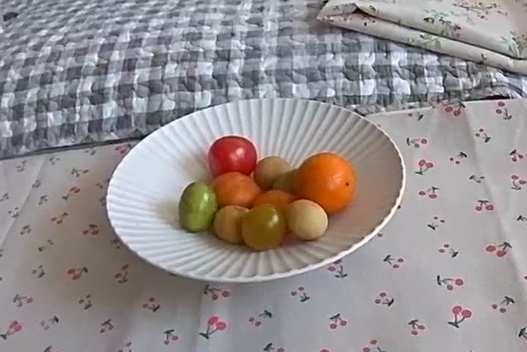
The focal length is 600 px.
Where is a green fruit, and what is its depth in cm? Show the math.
Position in the image: (197, 206)
Edge pixels: (198, 181), (198, 232)
Size in the image = 232 - 181 = 51 px
Real size: about 3.6 cm
Depth = focal length * real size / size in the image = 600 * 3.6 / 51 = 42.4 cm
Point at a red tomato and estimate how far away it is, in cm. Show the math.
Position in the image: (232, 152)
Edge pixels: (207, 156), (256, 154)
Size in the image = sqrt((256 - 207)^2 + (156 - 154)^2) = 49 px
Real size: about 3.8 cm
Depth = focal length * real size / size in the image = 600 * 3.8 / 49 = 46.5 cm
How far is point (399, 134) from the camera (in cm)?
50.8
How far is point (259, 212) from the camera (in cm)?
39.8
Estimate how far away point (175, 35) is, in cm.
60.5
